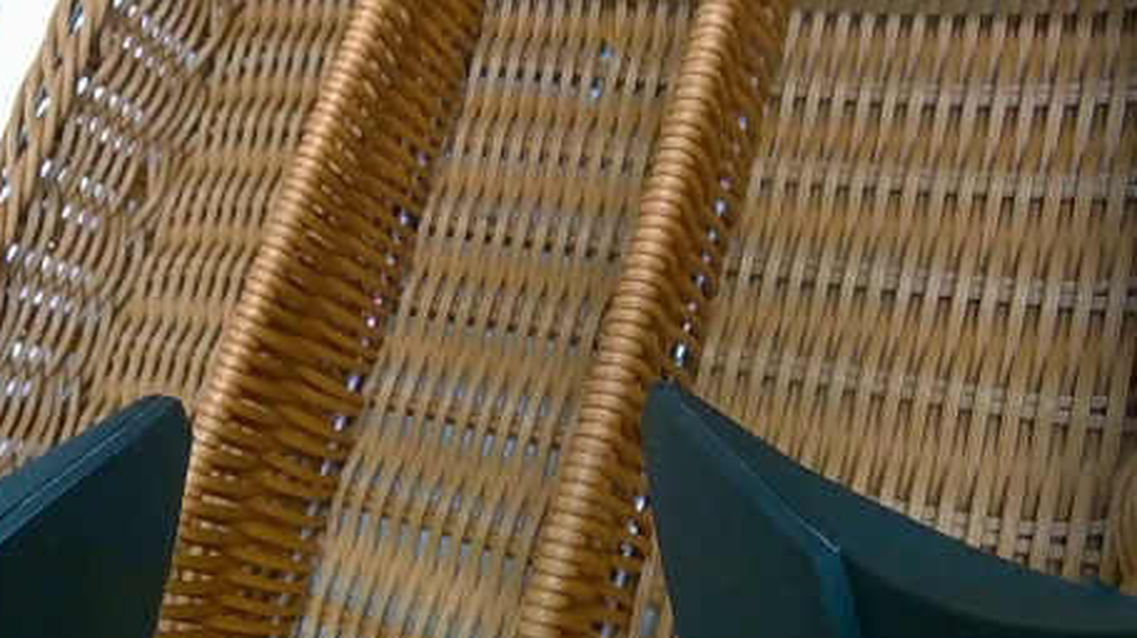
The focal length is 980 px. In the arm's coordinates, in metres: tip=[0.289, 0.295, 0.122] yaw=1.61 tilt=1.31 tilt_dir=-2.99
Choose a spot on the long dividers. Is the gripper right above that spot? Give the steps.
Long dividers: at (315, 327)
Spot straight below the gripper: (592, 516)
Error right in the image ≈ -0.057 m
Error up in the image ≈ 0.045 m
Image right, in the arm's axes = (cos(yaw), sin(yaw)) = (cos(1.61), sin(1.61)) = (-0.039, 0.999)
Image up, in the arm's axes = (-sin(yaw), cos(yaw)) = (-0.999, -0.039)
Move = error right × image right + error up × image up = -0.057 × (-0.039, 0.999) + 0.045 × (-0.999, -0.039) = (-0.043, -0.059) m
Goal = tip + move = (0.289, 0.295) + (-0.043, -0.059) = (0.246, 0.236) m
Length of the move = √((-0.043)² + (-0.059)²) = 0.073 m
Lined up (within 0.02 m)? 0.073 ≥ 0.02, so no
